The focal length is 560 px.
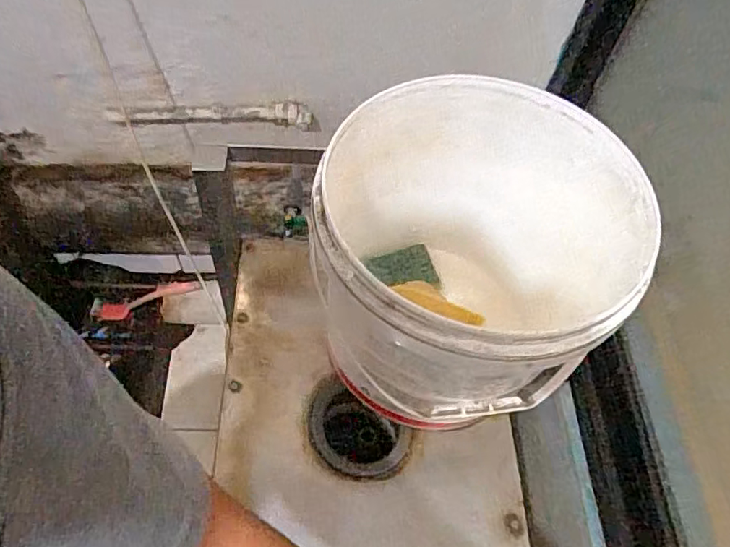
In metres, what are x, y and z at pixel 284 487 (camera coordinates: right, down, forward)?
(-0.097, 0.254, 0.663)

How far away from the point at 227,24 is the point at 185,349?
2.883ft

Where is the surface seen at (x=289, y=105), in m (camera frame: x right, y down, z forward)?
(-0.151, -0.335, 1.088)

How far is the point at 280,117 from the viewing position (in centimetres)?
110.3

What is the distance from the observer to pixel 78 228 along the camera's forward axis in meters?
1.341

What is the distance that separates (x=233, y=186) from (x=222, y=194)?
0.106 ft

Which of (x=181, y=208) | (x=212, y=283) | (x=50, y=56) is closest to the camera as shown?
(x=50, y=56)

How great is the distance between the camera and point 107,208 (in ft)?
4.191

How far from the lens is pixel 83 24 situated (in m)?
0.868

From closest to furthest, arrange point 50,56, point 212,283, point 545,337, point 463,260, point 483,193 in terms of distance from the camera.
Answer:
point 545,337
point 483,193
point 463,260
point 50,56
point 212,283

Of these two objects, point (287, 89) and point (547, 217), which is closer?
point (547, 217)

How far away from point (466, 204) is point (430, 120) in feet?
0.479

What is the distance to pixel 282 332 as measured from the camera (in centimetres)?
75.5

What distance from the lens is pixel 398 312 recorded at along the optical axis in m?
0.456

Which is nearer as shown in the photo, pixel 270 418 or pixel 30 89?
pixel 270 418

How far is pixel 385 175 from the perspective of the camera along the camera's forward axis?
0.716 m

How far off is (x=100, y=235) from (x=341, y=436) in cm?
98.8

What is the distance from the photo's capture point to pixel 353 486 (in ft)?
2.206

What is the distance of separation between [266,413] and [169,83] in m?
0.693

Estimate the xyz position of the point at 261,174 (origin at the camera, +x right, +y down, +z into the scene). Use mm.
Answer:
(-234, -223, 1225)

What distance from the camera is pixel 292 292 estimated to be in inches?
30.95

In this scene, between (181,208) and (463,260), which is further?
(181,208)

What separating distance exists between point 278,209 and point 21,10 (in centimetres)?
64.3
